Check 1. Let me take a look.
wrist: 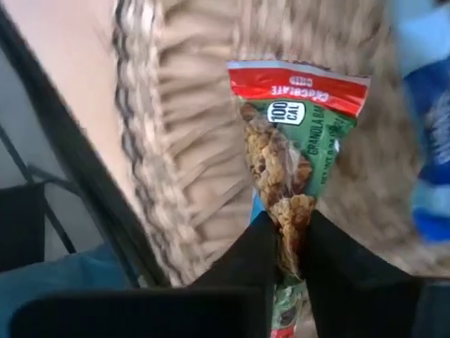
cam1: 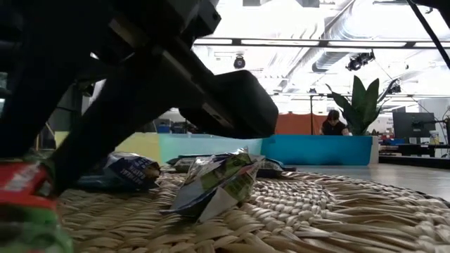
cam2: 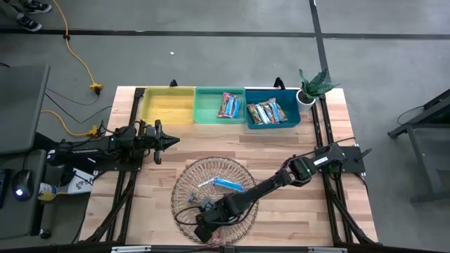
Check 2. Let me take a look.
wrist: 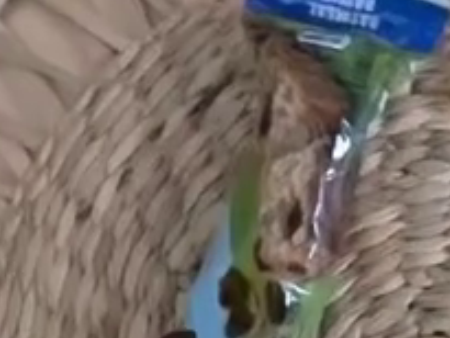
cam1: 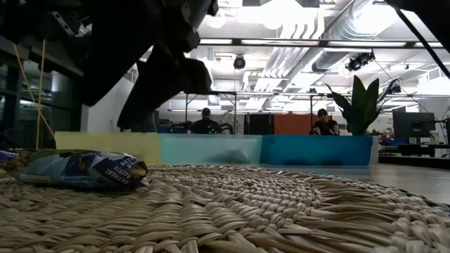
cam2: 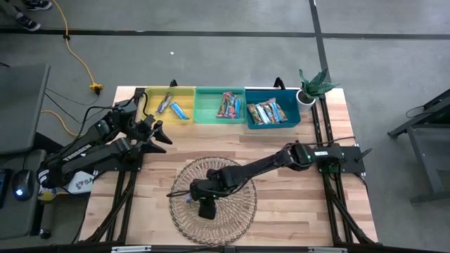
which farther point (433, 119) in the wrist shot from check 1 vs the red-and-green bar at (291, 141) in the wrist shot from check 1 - the red-and-green bar at (291, 141) in the wrist shot from check 1
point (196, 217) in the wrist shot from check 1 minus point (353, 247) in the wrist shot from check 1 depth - 72 millimeters
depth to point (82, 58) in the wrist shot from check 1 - 169 millimeters
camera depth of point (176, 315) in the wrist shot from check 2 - 171 millimeters
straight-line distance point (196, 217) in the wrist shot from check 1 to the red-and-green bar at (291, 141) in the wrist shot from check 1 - 69 millimeters
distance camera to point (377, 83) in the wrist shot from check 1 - 93 millimeters
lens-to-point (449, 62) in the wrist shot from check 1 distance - 65 millimeters
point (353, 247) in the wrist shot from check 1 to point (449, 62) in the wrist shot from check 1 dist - 49 millimeters
